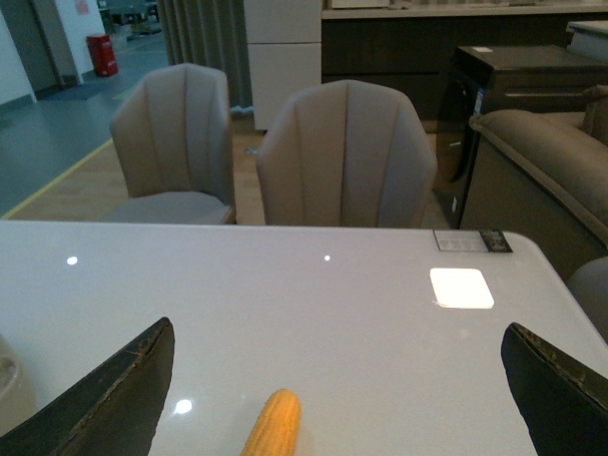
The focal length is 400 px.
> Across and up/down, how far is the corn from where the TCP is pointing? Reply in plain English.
Slide 4.1 cm left and 27.3 cm down.
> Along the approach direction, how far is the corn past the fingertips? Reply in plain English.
Looks like 15.7 cm.
